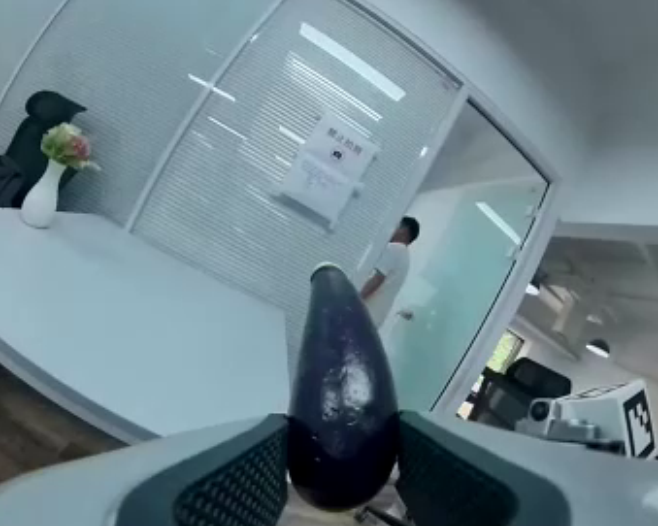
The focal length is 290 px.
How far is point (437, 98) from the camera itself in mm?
1553

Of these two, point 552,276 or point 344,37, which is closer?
point 344,37

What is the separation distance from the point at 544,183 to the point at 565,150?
13.36 inches

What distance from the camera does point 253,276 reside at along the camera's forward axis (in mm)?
1434

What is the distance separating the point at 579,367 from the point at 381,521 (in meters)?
5.229

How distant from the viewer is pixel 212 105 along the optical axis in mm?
1314

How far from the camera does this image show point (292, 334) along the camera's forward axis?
4.922 ft

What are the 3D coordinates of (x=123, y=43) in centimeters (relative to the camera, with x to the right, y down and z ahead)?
(-110.0, -115.5, 117.5)

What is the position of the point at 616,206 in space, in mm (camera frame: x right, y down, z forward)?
(1908, -397, 1434)

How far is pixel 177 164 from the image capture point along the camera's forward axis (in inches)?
51.56

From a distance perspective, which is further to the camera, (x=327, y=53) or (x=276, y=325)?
(x=327, y=53)

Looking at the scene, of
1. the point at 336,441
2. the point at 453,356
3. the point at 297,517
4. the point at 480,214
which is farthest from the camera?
the point at 480,214

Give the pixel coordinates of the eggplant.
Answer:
[342,393]

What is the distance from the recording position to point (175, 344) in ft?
2.077

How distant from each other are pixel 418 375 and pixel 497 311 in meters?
0.755

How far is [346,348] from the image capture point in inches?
4.39

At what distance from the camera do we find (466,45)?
1.553 metres

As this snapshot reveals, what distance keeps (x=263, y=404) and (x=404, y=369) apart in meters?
1.840
